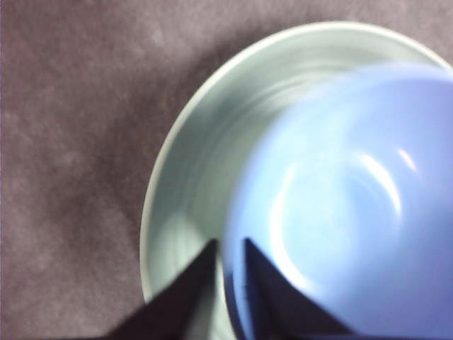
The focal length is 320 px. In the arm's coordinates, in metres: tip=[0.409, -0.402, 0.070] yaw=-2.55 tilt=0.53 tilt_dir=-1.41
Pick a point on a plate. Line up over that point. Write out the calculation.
Plate: pixel (199, 163)
Where the gripper would land: (232, 246)
Offset right in the image ≈ -0.011 m
Offset up in the image ≈ 0.036 m
Image right, in the arm's axes = (cos(yaw), sin(yaw)) = (cos(-2.55), sin(-2.55)) = (-0.830, -0.558)
Image up, in the arm's axes = (-sin(yaw), cos(yaw)) = (0.558, -0.830)
Move = offset right × image right + offset up × image up = -0.011 × (-0.830, -0.558) + 0.036 × (0.558, -0.830) = (0.029, -0.024) m
Goal = tip + move = (0.409, -0.402) + (0.029, -0.024) = (0.438, -0.426) m
Distance to move = √(0.029² + (-0.024)²) = 0.038 m
Lined up to begin with (within 0.02 m)? 0.038 ≥ 0.02, so no
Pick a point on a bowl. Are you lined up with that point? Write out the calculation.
Bowl: pixel (354, 213)
Where the gripper would land: (232, 246)
Offset right in the image ≈ 0.062 m
Offset up in the image ≈ 0.012 m
Image right, in the arm's axes = (cos(yaw), sin(yaw)) = (cos(-2.55), sin(-2.55)) = (-0.830, -0.558)
Image up, in the arm's axes = (-sin(yaw), cos(yaw)) = (0.558, -0.830)
Move = offset right × image right + offset up × image up = 0.062 × (-0.830, -0.558) + 0.012 × (0.558, -0.830) = (-0.045, -0.045) m
Goal = tip + move = (0.409, -0.402) + (-0.045, -0.045) = (0.364, -0.447) m
Distance to move = √((-0.045)² + (-0.045)²) = 0.064 m
Lined up (within 0.02 m)? 0.064 ≥ 0.02, so no
